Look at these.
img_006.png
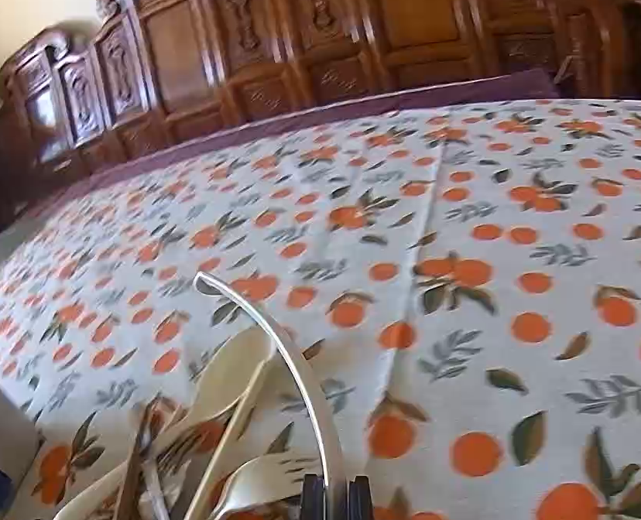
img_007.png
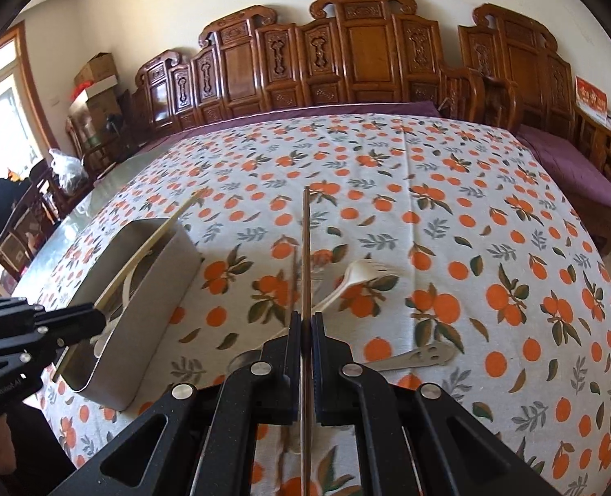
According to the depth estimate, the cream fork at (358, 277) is 0.2 m from the camera.
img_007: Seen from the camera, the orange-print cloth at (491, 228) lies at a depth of 0.2 m.
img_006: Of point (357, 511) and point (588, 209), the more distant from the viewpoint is point (588, 209).
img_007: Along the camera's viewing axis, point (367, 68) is 0.9 m out.
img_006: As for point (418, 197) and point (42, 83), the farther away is point (42, 83).
